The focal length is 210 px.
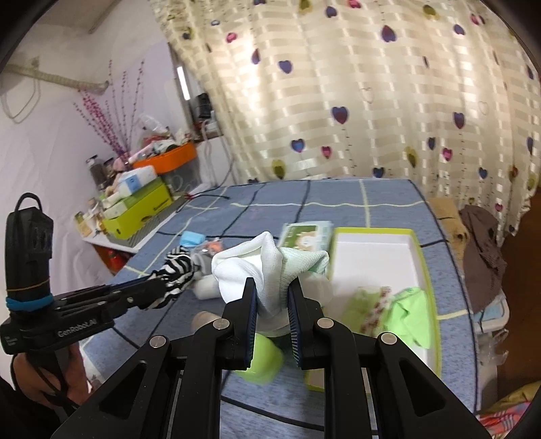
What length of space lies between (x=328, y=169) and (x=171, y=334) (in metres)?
0.662

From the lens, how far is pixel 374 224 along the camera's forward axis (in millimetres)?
408

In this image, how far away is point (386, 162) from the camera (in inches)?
23.65

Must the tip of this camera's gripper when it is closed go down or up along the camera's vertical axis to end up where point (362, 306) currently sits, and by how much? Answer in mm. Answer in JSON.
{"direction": "down", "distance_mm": 60}

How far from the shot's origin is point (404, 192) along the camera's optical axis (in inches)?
18.89

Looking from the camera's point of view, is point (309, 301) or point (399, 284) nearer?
point (309, 301)

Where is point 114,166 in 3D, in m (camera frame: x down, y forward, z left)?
(-0.352, 0.887, 0.868)

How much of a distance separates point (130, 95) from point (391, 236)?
47.97 inches

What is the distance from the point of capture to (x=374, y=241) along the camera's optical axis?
35.9 centimetres

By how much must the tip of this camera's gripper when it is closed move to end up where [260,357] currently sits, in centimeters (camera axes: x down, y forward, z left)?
(9.6, 5.6, 1.0)

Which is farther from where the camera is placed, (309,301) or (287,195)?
(287,195)

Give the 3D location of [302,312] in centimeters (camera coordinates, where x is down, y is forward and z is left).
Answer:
(3.7, 8.7, -1.4)

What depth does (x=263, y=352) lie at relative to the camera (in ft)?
0.623

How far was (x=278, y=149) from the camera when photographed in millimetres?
668

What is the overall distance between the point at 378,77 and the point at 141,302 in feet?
2.455

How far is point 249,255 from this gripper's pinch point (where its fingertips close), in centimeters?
2.4

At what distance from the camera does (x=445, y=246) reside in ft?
0.932

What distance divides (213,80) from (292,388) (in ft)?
2.664

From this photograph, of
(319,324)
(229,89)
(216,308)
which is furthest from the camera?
(229,89)

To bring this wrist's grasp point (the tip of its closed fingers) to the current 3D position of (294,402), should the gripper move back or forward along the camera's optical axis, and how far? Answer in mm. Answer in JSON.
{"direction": "forward", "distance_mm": 46}

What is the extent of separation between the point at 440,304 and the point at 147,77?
1.280 meters

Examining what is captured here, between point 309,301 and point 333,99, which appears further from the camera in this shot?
point 333,99

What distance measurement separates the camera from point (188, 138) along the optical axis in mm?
792

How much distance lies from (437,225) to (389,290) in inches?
9.42

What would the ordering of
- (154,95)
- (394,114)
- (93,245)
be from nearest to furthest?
(394,114) < (154,95) < (93,245)

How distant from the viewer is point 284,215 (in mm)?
517

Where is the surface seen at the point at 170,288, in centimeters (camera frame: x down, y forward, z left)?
(5.5, 17.5, 9.3)
